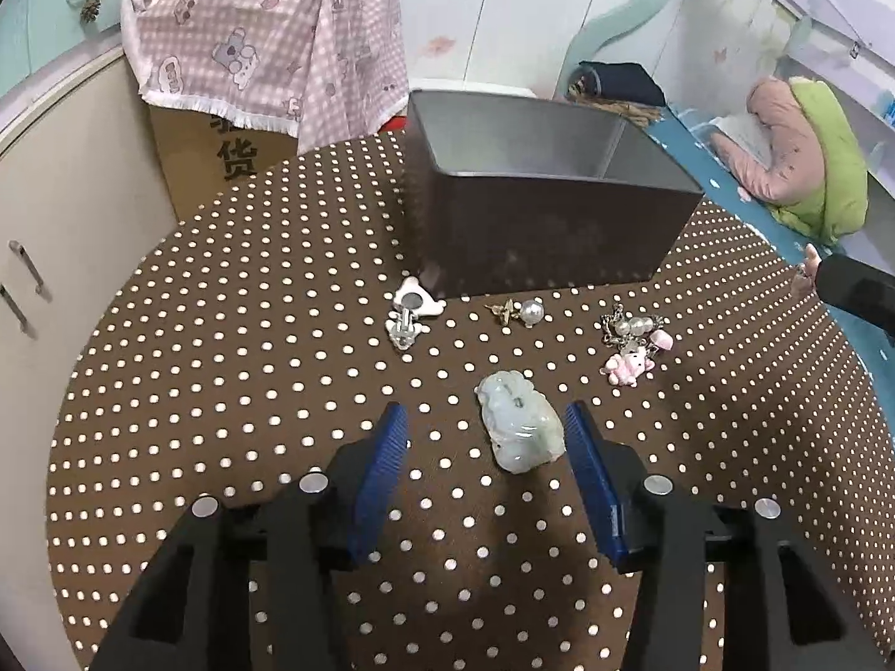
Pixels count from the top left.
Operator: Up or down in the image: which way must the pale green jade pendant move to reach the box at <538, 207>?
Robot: up
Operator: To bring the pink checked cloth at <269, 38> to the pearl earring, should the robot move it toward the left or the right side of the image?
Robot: right
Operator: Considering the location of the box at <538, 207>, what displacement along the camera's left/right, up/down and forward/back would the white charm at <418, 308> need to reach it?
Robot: 0.052m to the right / 0.041m up / 0.017m back
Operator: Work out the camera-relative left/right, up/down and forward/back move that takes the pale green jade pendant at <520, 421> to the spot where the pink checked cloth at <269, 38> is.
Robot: 0.391m to the left / 0.515m up / 0.323m forward
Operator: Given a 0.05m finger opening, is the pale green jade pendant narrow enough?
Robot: yes
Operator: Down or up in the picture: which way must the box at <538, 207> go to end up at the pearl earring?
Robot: down
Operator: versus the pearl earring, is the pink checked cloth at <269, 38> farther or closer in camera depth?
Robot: farther
